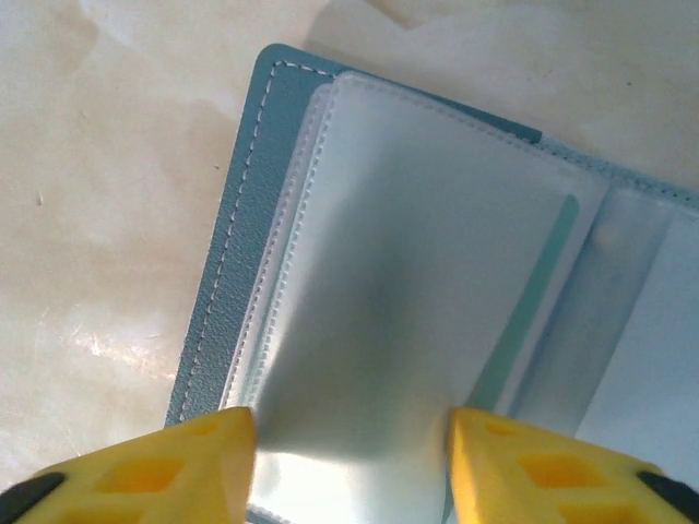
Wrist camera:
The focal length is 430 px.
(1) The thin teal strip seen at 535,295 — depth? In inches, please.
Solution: 3.5 inches.
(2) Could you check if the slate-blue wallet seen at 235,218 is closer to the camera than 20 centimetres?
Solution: Yes.
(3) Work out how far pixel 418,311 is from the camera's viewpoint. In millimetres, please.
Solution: 85 millimetres.
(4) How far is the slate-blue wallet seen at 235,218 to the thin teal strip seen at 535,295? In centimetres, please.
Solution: 6.4 centimetres.
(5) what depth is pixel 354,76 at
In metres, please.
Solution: 0.081 metres.
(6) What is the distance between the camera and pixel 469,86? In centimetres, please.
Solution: 9.1 centimetres.
